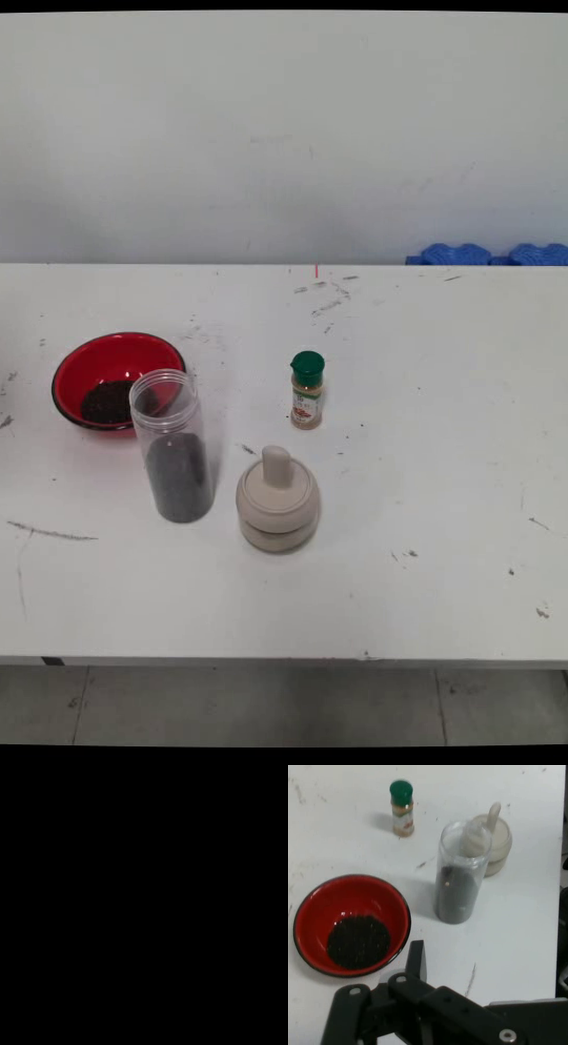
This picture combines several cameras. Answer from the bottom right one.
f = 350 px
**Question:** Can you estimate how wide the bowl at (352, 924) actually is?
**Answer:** About 15.2cm.

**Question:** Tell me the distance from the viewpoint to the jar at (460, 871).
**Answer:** About 42.3cm.

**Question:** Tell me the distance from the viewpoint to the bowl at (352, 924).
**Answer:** About 53.4cm.

